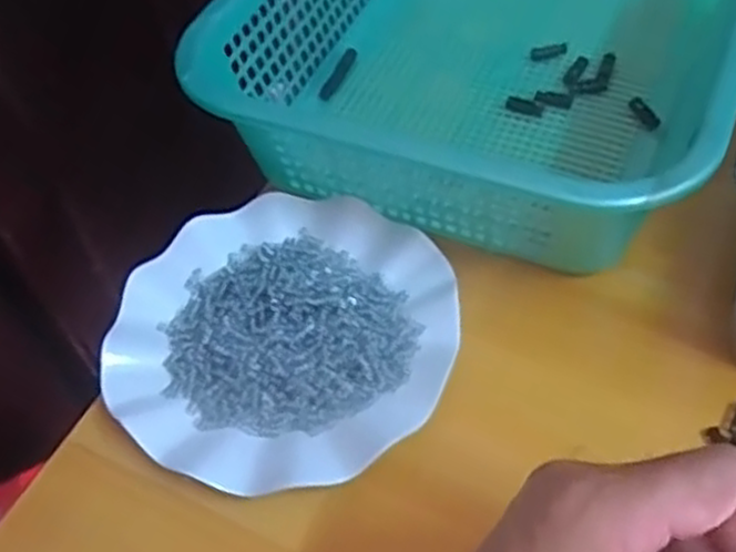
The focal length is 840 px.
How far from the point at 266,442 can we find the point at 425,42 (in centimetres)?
33.2

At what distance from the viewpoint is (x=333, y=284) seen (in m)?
0.46

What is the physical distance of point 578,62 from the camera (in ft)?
1.89

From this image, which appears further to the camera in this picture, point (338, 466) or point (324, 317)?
point (324, 317)

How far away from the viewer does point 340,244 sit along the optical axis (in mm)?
490

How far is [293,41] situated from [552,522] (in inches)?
15.85

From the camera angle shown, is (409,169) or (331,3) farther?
(331,3)

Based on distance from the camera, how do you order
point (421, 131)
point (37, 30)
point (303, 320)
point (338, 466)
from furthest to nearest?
point (37, 30), point (421, 131), point (303, 320), point (338, 466)

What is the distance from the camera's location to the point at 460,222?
47.5cm

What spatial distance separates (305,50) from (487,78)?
0.13m

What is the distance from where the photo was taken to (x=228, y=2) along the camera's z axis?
50.5 cm

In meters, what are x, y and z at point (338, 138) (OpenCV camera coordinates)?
(-0.016, -0.073, 0.443)

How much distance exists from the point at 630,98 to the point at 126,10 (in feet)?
1.50

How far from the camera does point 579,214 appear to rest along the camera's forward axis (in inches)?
17.14

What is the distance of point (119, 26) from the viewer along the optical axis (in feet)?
2.47

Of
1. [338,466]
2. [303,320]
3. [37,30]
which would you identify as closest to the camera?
[338,466]

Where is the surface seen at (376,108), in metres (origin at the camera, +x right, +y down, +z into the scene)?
(0.006, -0.115, 0.573)

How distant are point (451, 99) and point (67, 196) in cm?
39.4

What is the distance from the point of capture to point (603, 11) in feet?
2.01

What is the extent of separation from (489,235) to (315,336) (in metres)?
0.11

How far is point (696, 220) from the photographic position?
0.47m

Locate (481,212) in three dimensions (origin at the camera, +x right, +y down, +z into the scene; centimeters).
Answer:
(6.2, -3.5, 45.7)

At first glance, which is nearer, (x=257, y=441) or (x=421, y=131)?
(x=257, y=441)
